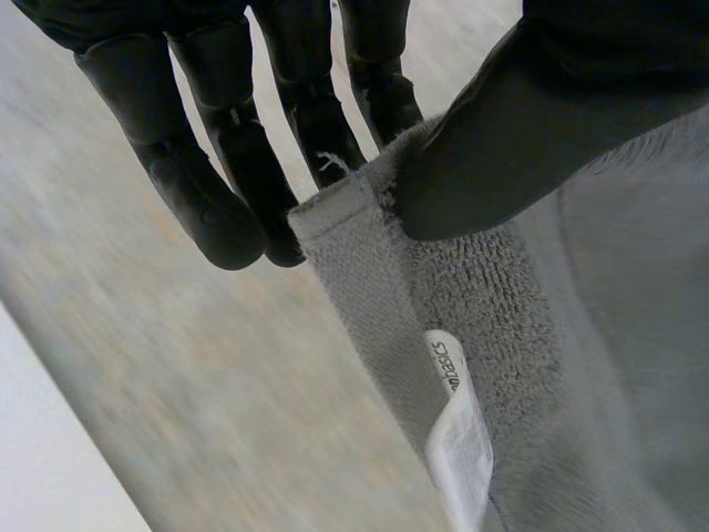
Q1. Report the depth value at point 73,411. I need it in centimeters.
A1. 53.6

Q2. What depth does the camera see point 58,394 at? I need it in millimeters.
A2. 527

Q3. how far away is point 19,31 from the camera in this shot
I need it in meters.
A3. 0.598

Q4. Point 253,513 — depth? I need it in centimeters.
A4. 53.9

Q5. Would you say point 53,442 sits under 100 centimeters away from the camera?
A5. yes

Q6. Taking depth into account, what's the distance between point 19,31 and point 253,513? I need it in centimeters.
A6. 72.1

